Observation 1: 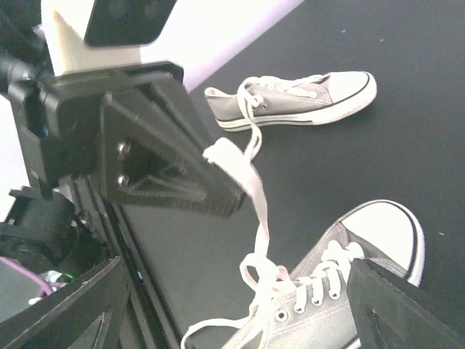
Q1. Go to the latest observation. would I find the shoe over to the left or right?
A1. Right.

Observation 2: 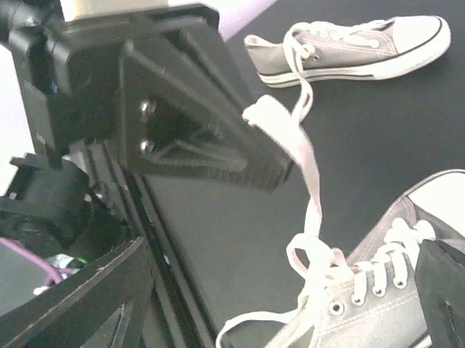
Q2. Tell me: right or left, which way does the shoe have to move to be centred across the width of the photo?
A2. Left.

